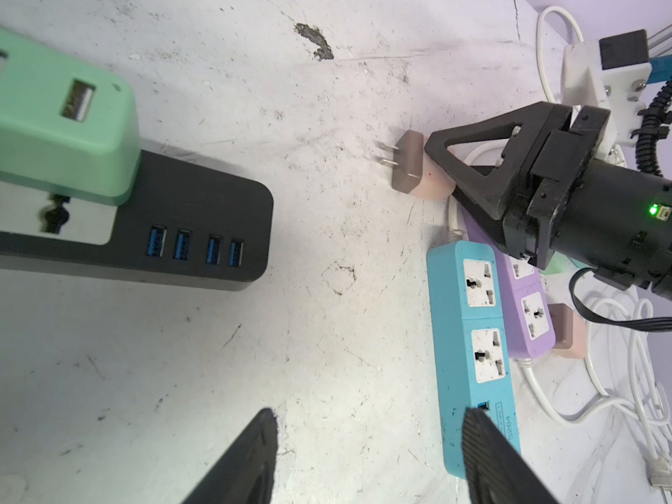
Suppose a haze effect is added that grows stronger toward the top of the picture; which of the purple socket strip at (533, 312) or the black strip at (128, 234) looks hazier?

the black strip

Which way does the purple socket strip at (533, 312) travel if it's shoved outward, away from the photo's middle, right or left?

right

Suppose the picture is shown in a mirror. Does the purple socket strip at (533, 312) then appear on the right?

no

If I crop the image to keep only what lies left of the gripper, will the mint-green charger at (31, 103) still be in the crop?

yes

If the camera faces along -z, as in OpenGL, which would have the smaller z coordinate, the mint-green charger at (31, 103) or the black strip at (128, 234)?

the black strip

